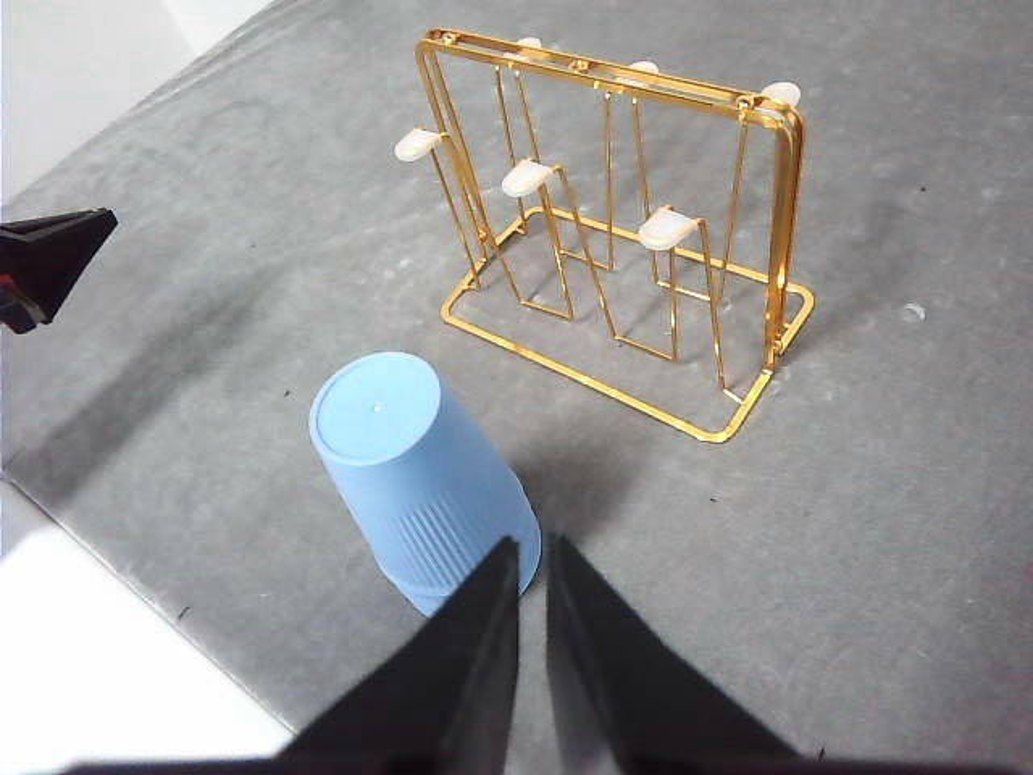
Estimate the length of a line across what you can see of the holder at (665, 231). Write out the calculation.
Real size: about 19.1 cm
Edge pixels: (577, 381), (633, 63)
Size in pixels = sqrt((633 - 577)^2 + (381 - 63)^2) = 323 px
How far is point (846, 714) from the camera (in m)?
0.323
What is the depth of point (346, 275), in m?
0.574
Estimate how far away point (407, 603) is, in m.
0.400
